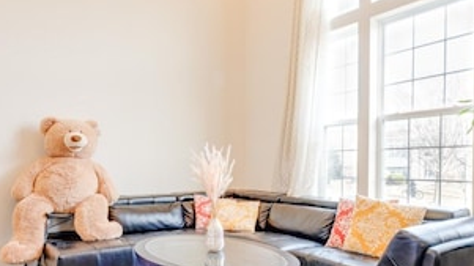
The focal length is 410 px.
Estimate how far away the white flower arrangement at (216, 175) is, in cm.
266.2
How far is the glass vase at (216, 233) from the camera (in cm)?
260.7
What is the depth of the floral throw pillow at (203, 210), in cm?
400.8
